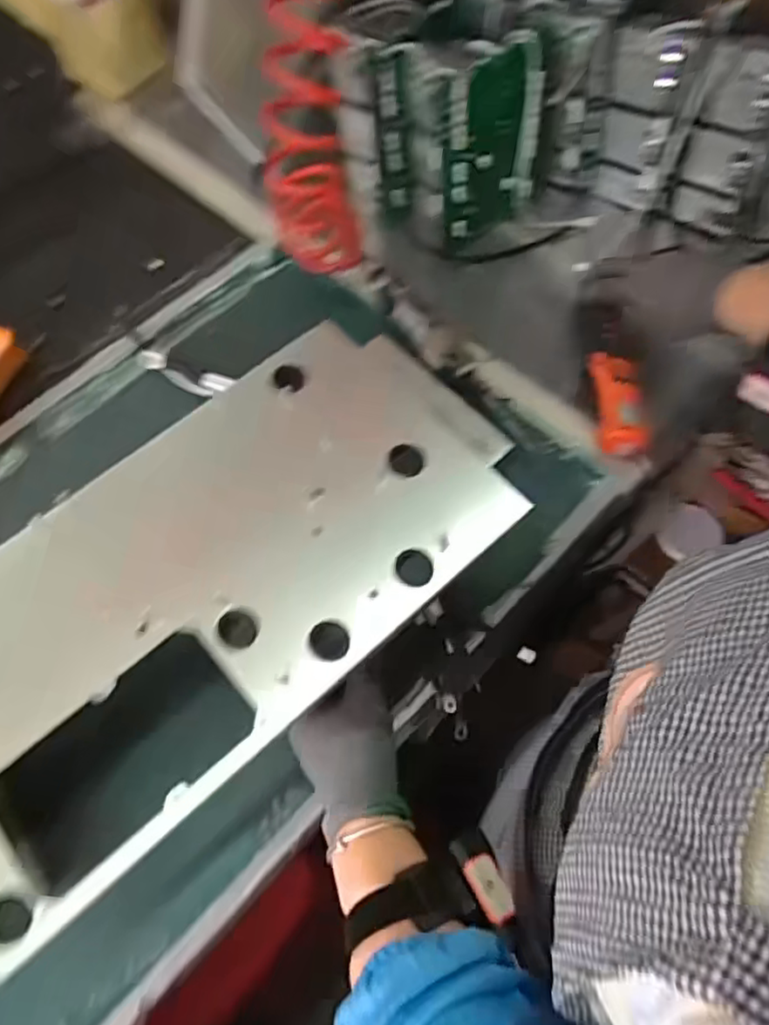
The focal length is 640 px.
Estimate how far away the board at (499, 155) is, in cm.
71.9
